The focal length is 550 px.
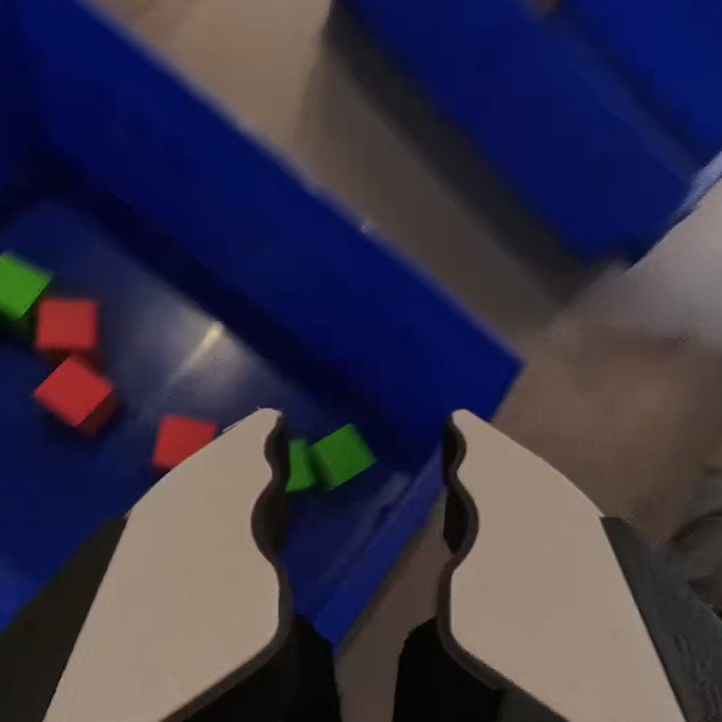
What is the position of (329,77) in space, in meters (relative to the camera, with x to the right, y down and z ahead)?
(-0.019, -0.183, 0.416)

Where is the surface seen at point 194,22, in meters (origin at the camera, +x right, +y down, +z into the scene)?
(-0.105, -0.208, 0.404)

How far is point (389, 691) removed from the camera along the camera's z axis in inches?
10.41

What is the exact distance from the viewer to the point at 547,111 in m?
0.360

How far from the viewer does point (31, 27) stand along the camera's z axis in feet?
0.925

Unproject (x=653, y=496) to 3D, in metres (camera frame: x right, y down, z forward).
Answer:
(0.195, 0.093, 0.350)

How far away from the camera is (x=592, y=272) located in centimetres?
41.0

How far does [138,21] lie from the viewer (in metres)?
0.393

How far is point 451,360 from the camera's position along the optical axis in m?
0.265

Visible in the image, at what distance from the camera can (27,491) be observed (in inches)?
10.35

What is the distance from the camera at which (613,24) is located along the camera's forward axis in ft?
1.633

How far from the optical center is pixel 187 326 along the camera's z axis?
1.041 feet
